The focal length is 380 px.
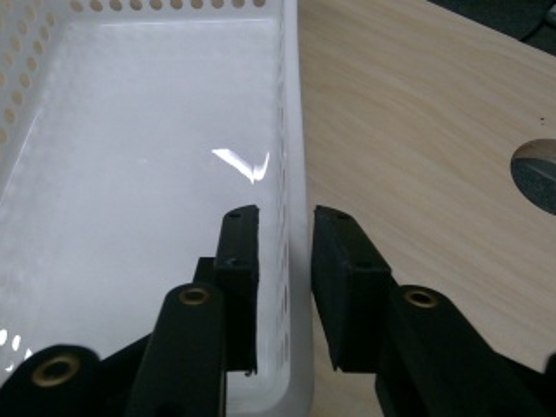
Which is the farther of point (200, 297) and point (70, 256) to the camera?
point (70, 256)

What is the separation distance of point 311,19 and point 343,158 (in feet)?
0.390

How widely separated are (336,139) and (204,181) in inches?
3.11

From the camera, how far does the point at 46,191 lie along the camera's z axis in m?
0.199

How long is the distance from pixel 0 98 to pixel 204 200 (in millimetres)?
130

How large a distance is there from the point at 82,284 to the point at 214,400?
0.157m

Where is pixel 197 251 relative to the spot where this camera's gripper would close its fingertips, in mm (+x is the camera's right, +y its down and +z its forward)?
(-40, 15, 72)

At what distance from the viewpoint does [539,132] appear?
0.223m

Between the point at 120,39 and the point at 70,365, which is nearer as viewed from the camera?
the point at 70,365

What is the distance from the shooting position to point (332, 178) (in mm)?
208

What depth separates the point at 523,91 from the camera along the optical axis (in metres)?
0.237

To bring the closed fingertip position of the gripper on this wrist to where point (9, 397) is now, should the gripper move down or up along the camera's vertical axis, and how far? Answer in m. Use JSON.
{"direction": "down", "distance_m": 0.018}

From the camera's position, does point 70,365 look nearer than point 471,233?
Yes

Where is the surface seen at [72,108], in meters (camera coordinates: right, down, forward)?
(-0.127, -0.062, 0.223)

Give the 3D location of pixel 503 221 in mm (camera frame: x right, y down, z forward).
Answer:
(112, 7, 197)

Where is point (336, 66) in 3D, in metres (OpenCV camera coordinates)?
(0.037, -0.091, 0.247)

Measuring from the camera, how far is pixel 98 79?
234 millimetres

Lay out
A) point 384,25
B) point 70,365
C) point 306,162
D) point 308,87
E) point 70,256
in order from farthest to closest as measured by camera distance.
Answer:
point 384,25
point 308,87
point 306,162
point 70,256
point 70,365

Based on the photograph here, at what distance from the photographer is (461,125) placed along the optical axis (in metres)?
0.225

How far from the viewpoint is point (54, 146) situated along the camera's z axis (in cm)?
21.2

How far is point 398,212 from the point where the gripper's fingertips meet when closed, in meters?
0.106

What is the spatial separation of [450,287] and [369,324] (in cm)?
12.7

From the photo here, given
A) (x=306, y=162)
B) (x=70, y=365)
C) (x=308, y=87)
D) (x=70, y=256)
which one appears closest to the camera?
(x=70, y=365)

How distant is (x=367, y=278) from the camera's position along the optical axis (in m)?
0.070

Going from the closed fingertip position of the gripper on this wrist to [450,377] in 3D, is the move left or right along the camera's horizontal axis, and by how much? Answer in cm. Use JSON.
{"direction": "right", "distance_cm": 2.3}

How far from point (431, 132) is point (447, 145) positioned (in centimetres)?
1.1

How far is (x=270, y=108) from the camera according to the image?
0.739 ft
